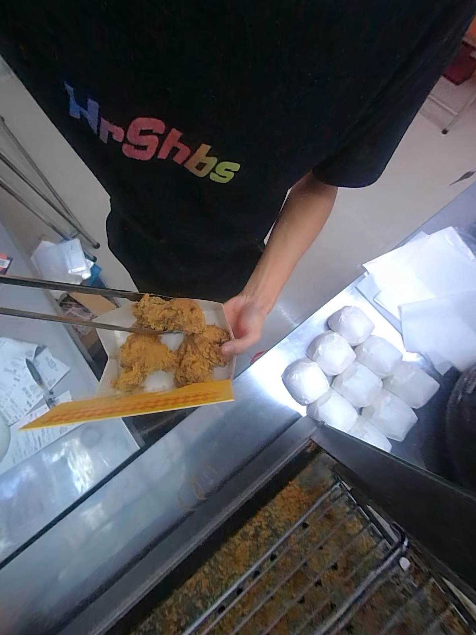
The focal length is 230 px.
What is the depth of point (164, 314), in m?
0.28
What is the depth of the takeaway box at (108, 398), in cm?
28.9
